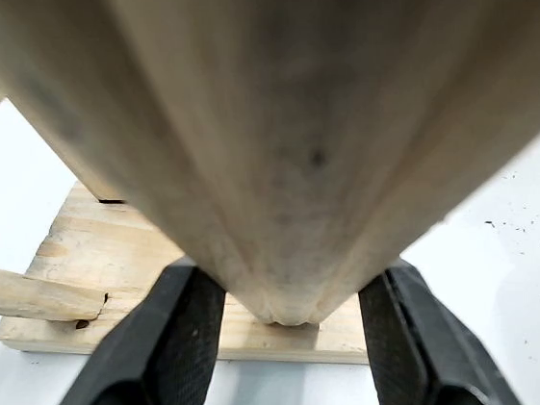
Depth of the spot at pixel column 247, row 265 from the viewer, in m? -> 0.068 m
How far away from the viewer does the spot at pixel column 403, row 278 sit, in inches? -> 2.6 in
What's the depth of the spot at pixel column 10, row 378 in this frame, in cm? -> 16.9 cm
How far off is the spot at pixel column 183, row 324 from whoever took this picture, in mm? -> 62 mm
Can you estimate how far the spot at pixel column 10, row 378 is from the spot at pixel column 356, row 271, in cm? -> 21.9 cm
